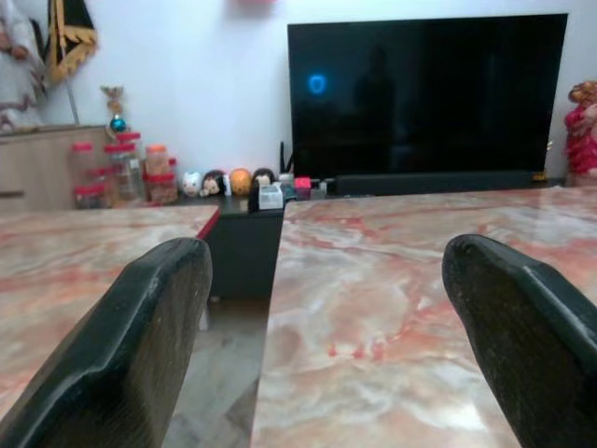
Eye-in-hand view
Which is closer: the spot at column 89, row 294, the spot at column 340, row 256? spot at column 89, row 294
